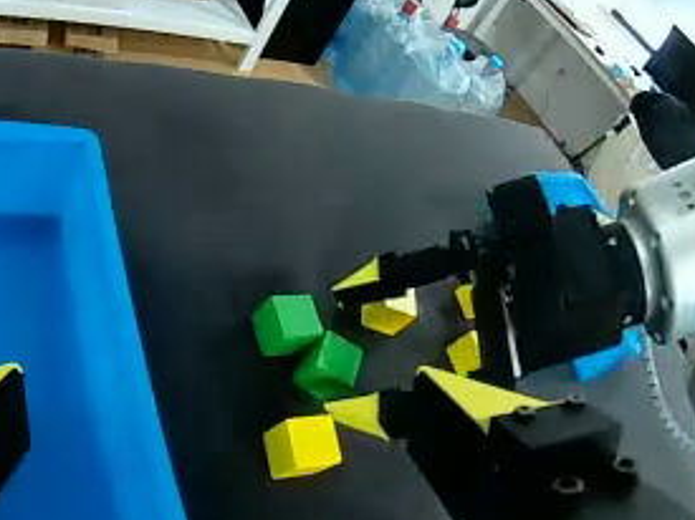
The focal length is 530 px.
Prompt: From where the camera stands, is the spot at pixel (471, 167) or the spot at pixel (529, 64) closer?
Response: the spot at pixel (471, 167)

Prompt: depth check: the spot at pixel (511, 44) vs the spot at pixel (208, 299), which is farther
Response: the spot at pixel (511, 44)

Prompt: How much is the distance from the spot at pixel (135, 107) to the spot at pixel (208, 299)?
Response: 17.5 cm

